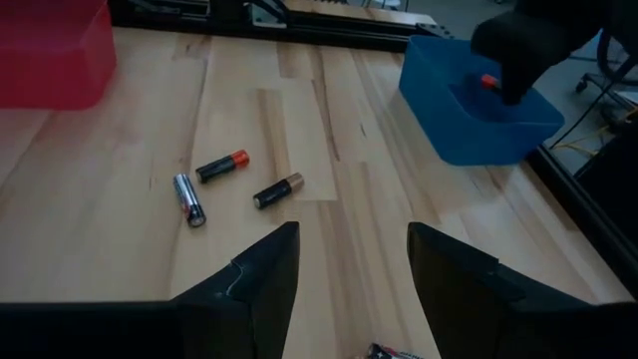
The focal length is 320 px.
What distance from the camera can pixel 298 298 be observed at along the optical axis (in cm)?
23.1

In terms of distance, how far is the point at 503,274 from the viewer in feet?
0.224

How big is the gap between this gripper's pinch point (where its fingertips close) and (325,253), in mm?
156

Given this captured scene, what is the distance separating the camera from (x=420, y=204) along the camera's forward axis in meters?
0.313

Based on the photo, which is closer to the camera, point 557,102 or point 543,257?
point 543,257

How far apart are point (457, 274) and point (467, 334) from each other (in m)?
0.013

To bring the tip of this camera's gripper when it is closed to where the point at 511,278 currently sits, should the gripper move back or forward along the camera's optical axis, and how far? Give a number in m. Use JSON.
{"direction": "back", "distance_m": 0.042}

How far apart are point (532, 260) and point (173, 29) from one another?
1.697 ft

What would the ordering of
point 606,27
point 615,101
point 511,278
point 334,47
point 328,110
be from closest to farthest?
point 511,278, point 606,27, point 328,110, point 334,47, point 615,101

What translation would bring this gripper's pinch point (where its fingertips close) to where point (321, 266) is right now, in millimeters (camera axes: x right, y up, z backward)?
(-11, -48, -142)

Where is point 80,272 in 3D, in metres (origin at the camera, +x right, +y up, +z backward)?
(-0.165, -0.062, -0.218)

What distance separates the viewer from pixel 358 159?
0.342m

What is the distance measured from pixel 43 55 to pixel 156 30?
7.93 inches

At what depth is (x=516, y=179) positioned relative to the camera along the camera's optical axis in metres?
0.363

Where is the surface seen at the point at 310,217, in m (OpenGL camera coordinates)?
(-0.010, -0.032, -0.281)

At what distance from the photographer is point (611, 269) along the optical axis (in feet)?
0.974

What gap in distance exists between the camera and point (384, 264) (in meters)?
0.262

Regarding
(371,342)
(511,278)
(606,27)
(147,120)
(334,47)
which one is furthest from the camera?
(334,47)

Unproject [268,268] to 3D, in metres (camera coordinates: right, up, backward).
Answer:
(-0.012, -0.019, -0.071)

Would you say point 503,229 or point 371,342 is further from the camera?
point 503,229

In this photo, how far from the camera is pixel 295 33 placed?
48.4 centimetres

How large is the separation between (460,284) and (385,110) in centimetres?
36.1

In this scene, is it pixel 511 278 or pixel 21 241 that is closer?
pixel 511 278

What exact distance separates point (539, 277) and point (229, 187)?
0.283 m

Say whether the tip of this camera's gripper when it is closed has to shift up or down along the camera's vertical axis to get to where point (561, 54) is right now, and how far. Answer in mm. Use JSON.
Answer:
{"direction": "up", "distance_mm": 121}

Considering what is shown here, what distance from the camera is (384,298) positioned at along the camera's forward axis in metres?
0.242

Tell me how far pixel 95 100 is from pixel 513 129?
424mm
